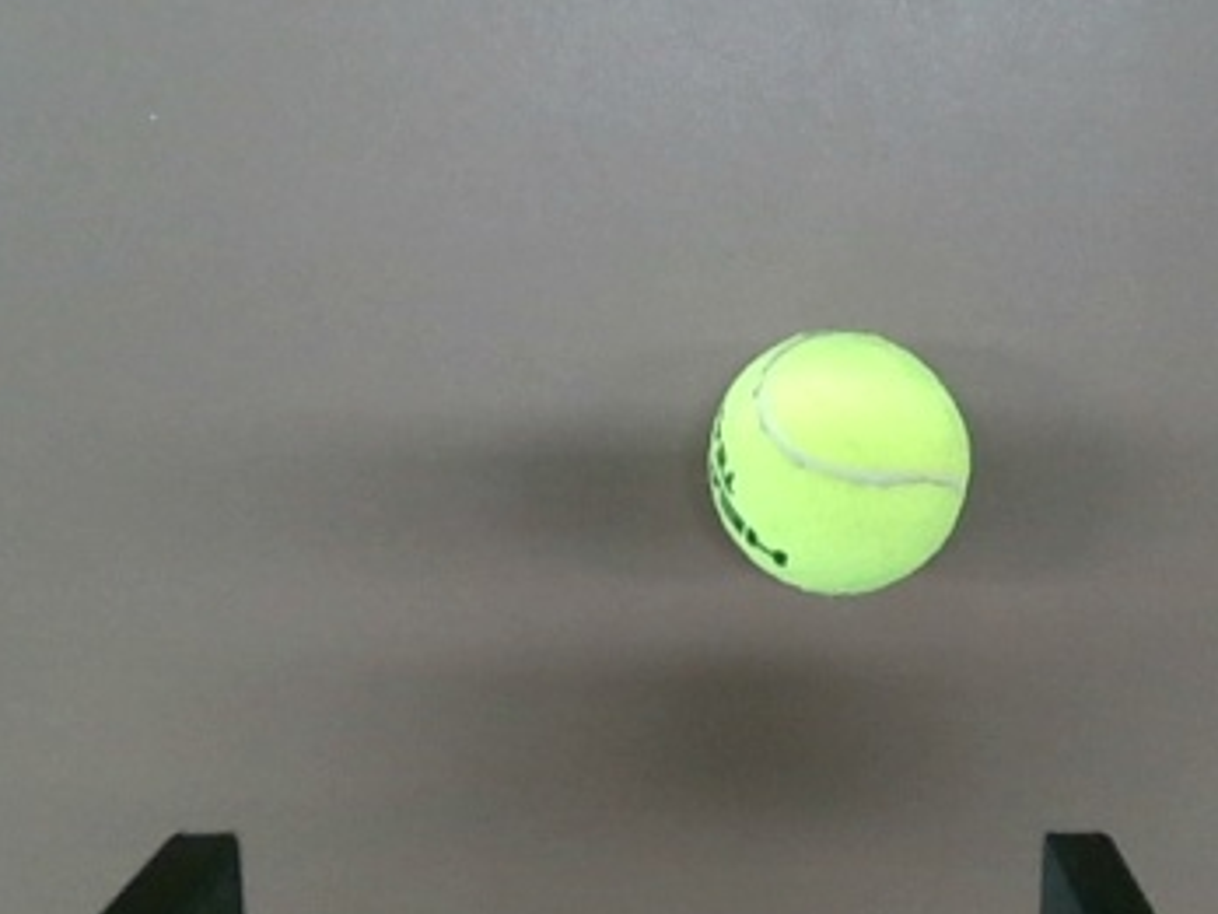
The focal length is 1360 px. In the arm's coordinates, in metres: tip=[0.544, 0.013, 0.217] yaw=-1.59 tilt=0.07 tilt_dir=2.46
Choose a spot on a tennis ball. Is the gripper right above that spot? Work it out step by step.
Tennis ball: at (841, 442)
Going straight down, the gripper lands at: (721, 500)
Gap right in the picture ~ 0.030 m
Gap up in the picture ~ 0.017 m
Picture right, in the arm's axes = (cos(yaw), sin(yaw)) = (cos(-1.59), sin(-1.59)) = (-0.019, -1.000)
Picture up, in the arm's axes = (-sin(yaw), cos(yaw)) = (1.000, -0.019)
Move = gap right * picture right + gap up * picture up = 0.030 * (-0.019, -1.000) + 0.017 * (1.000, -0.019) = (0.016, -0.030) m
New position = tip + move = (0.544, 0.013) + (0.016, -0.030) = (0.560, -0.017) m
Length of the move = sqrt(0.016**2 + (-0.030)**2) = 0.034 m
Lined up (within 0.02 m)? 0.034 >= 0.02, so no
